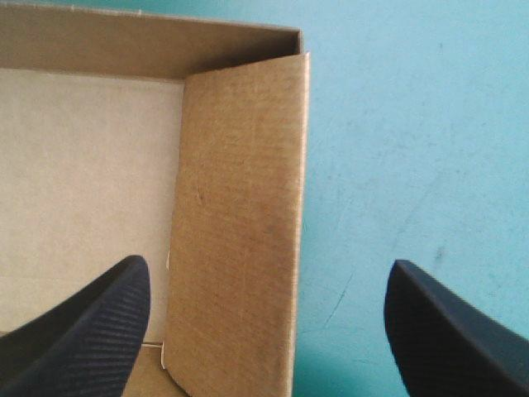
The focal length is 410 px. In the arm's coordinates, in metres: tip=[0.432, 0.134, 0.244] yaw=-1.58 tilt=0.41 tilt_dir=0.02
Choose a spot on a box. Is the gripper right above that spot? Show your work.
Box: at (118, 99)
Where the gripper would land: (267, 259)
Offset right in the image: about -0.102 m
Offset up in the image: about 0.090 m
Image right, in the arm's axes = (cos(yaw), sin(yaw)) = (cos(-1.58), sin(-1.58)) = (-0.009, -1.000)
Image up, in the arm's axes = (-sin(yaw), cos(yaw)) = (1.000, -0.009)
Move = offset right * image right + offset up * image up = -0.102 * (-0.009, -1.000) + 0.090 * (1.000, -0.009) = (0.091, 0.101) m
Goal = tip + move = (0.432, 0.134) + (0.091, 0.101) = (0.523, 0.235) m
Length of the move = sqrt(0.091^2 + 0.101^2) = 0.136 m
Lined up (within 0.02 m)? 0.136 >= 0.02, so no
